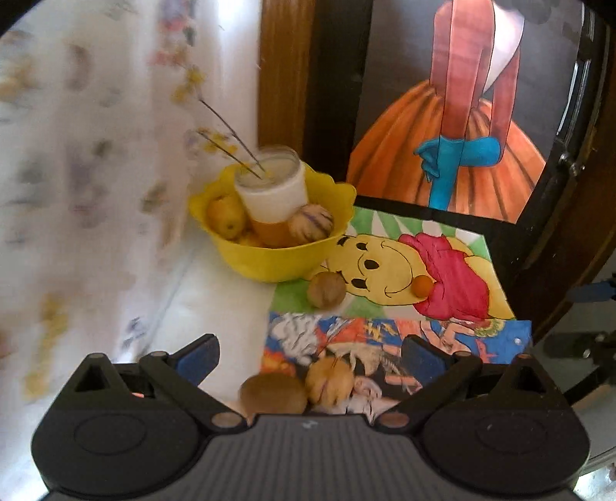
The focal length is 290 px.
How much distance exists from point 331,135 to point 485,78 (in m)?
0.42

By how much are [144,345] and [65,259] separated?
17.8cm

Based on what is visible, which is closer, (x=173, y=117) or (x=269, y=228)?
(x=173, y=117)

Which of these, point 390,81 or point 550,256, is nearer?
point 390,81

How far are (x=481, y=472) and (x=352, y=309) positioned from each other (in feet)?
1.10

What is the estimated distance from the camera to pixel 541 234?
2.474 feet

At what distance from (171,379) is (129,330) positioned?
7.94 inches

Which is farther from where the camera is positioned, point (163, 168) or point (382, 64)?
point (382, 64)

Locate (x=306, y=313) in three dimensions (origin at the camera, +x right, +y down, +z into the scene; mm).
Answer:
(-5, 56, 342)

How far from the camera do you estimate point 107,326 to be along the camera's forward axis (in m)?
0.19

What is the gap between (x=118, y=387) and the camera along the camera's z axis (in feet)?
0.20

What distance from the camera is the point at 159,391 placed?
6.9 cm

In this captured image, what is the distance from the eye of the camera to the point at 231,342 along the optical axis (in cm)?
31.8

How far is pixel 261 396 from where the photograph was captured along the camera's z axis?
236 millimetres

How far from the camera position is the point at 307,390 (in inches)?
10.30

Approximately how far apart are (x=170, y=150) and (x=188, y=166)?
0.05 m

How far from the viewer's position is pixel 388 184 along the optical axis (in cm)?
71.4

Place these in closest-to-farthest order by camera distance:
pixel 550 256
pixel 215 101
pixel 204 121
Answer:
pixel 204 121 → pixel 215 101 → pixel 550 256

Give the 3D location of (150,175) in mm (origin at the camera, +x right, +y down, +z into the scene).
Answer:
(-144, -82, 217)

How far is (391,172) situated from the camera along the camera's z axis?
27.04 inches

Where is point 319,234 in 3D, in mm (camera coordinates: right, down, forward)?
(9, -35, 306)

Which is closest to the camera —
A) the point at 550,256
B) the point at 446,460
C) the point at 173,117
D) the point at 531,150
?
the point at 446,460

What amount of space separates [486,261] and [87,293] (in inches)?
22.78
